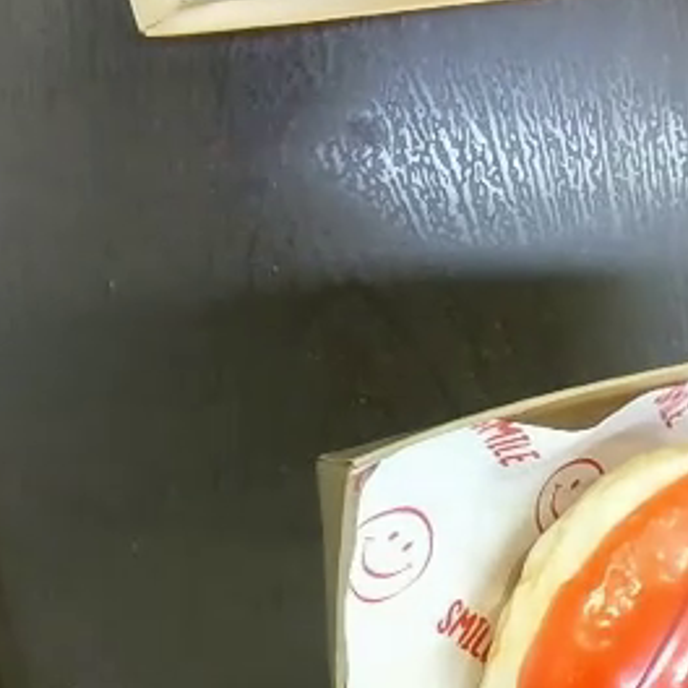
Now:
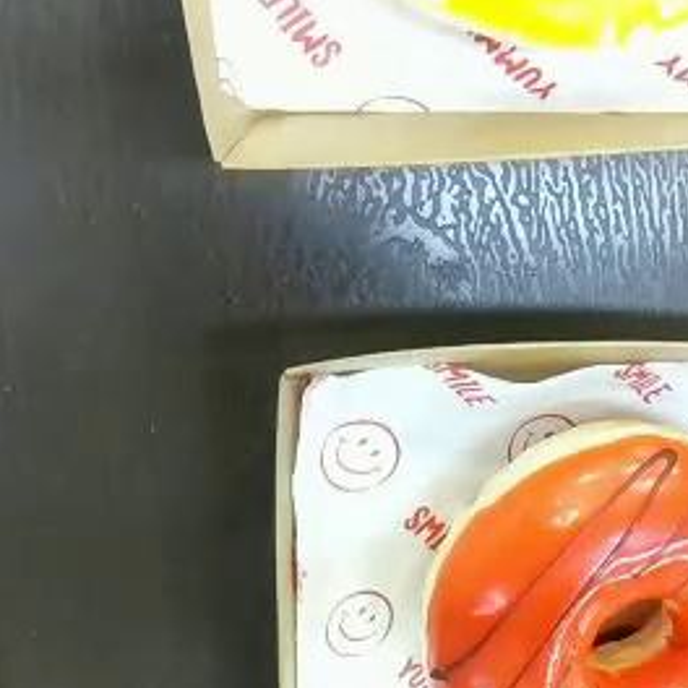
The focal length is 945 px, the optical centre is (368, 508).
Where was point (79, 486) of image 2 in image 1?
[53, 342]
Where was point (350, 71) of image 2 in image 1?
out of view
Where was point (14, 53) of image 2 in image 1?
out of view
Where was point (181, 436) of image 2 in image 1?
[139, 290]
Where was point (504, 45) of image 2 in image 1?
out of view
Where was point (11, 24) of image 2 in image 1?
out of view
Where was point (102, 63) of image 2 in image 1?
out of view
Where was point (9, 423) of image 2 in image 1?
out of view
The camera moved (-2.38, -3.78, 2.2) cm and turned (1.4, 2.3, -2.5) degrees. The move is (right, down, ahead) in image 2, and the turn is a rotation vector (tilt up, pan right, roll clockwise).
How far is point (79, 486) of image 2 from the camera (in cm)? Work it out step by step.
In image 1: (53, 342)
Lens distortion: too large to triangulate
Depth ≈ 22.0 cm
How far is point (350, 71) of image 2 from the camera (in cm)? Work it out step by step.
In image 1: out of view, so can't triangulate
Depth ≈ 18.2 cm
